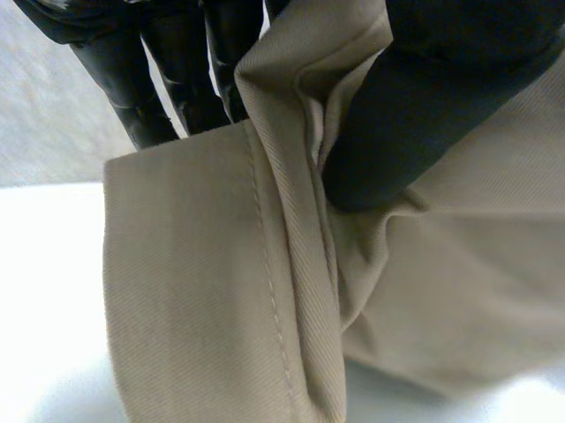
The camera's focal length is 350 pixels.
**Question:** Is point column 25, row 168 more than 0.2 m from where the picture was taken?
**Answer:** Yes

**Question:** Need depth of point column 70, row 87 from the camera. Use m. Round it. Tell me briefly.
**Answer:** 0.54 m or so.

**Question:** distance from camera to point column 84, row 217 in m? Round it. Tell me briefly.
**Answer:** Maybe 0.43 m.

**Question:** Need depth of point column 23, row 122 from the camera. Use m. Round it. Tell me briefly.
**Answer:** It's about 0.53 m away.

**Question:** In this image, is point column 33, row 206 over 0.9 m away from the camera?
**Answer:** No

